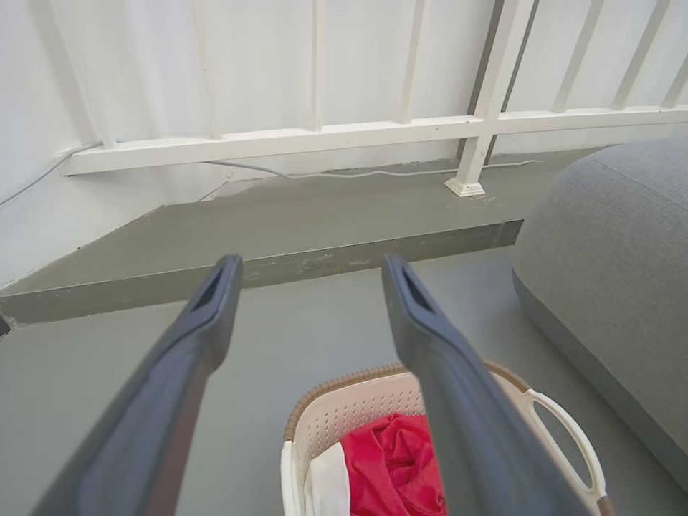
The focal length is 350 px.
In this image, the depth of the point at (x=674, y=24) is roughly eighty-four centimetres.
The estimated depth of the point at (x=99, y=58) from the camera is fifty-three centimetres.
The white railing at (x=414, y=130) has a depth from the camera of seventy-four centimetres.
distance from the point at (x=41, y=315) to the white railing at (x=414, y=130) is roughly eighty centimetres
The Euclidean distance from the point at (x=320, y=112) to the point at (x=611, y=396) measures sixty-three centimetres.
The distance of the point at (x=102, y=371) from the point at (x=105, y=254) is about twenty-three centimetres.
The estimated depth of the point at (x=102, y=371) from the camera is fifty-two centimetres.
The distance from the camera to the point at (x=611, y=396) is fifty-one centimetres.
